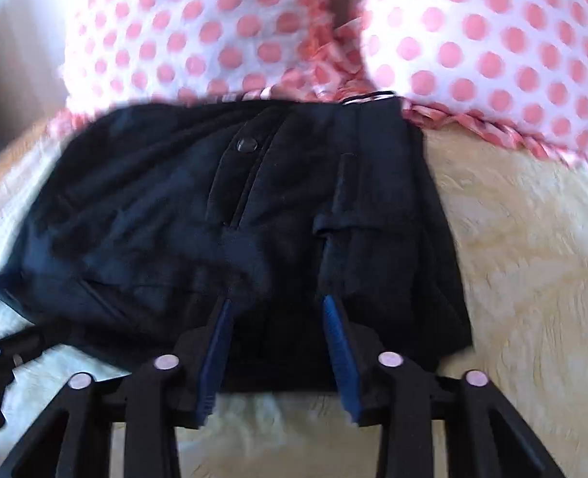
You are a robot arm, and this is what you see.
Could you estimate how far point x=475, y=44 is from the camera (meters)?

About 0.226 m.

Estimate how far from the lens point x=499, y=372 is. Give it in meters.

Its depth is about 0.120 m.

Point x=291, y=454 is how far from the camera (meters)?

Maybe 0.106 m.

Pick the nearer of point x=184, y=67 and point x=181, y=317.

Point x=181, y=317.

